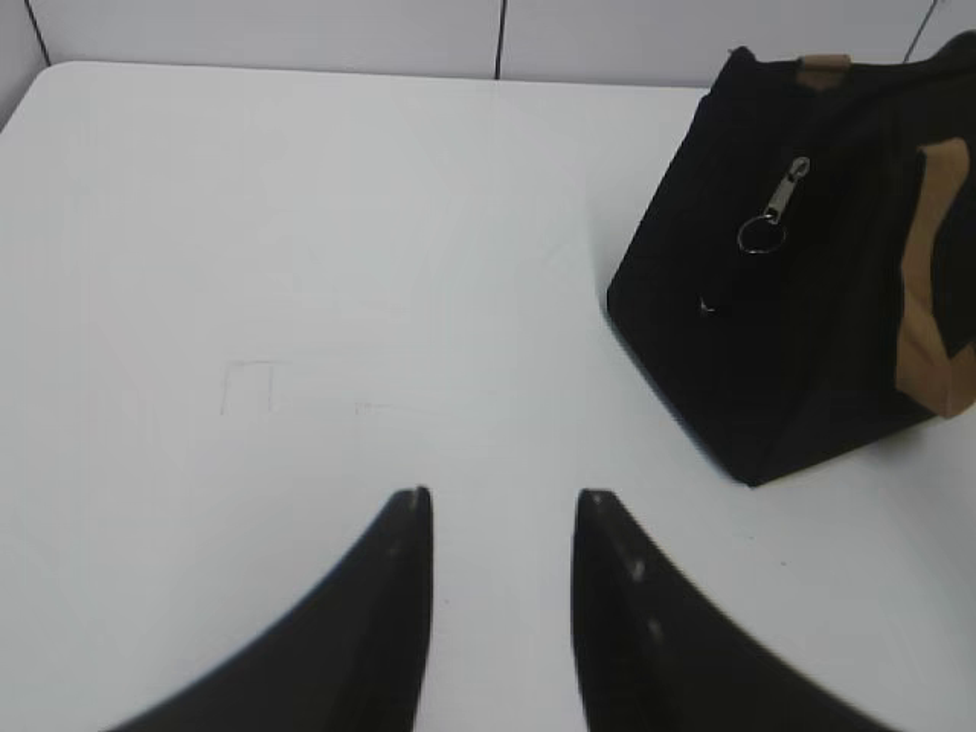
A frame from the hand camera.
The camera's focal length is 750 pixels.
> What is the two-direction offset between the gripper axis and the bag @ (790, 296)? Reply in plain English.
The gripper should go 141 mm to the right and 33 mm down.
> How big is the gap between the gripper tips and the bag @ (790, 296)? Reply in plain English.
Around 288 mm to the bag @ (790, 296).
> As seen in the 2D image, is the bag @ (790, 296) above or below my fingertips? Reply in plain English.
In the 2D image, the bag @ (790, 296) is above the fingertips.
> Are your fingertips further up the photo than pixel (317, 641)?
Yes.
